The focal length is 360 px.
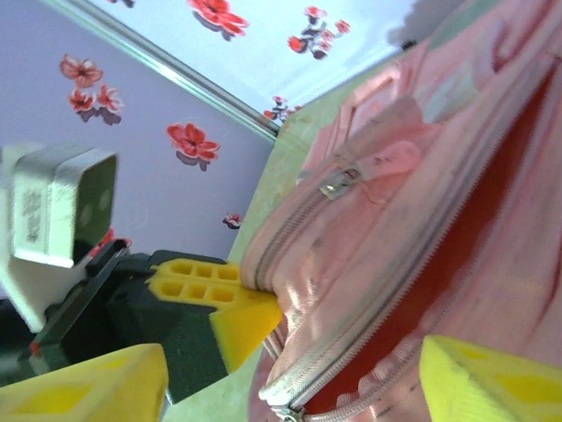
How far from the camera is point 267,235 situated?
16.4 cm

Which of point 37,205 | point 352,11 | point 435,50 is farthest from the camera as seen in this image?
point 352,11

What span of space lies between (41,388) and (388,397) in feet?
0.390

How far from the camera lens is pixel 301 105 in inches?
29.11

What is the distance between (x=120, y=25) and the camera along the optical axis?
0.702 meters

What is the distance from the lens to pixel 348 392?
0.149m

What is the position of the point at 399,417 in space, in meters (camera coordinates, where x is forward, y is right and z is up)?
(0.137, 0.046, -0.080)

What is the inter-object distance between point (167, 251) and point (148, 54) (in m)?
0.656

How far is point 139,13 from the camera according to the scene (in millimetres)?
659

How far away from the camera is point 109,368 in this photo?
3.02 inches

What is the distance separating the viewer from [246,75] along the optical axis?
717 mm

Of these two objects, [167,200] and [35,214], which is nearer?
[35,214]

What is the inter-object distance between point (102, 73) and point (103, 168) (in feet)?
2.160

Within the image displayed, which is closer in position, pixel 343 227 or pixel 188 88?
pixel 343 227

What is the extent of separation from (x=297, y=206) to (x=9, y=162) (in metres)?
0.113

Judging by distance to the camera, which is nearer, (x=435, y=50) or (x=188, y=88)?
(x=435, y=50)

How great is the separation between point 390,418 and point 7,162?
6.93 inches

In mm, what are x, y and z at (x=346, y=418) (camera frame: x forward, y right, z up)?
(146, 27, -85)

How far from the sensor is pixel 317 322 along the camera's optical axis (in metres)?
0.146

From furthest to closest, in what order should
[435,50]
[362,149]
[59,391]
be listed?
1. [435,50]
2. [362,149]
3. [59,391]

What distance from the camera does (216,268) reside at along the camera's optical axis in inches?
7.62

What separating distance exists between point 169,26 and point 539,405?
74.7cm

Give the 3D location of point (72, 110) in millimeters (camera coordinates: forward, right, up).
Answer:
(675, -389, 187)
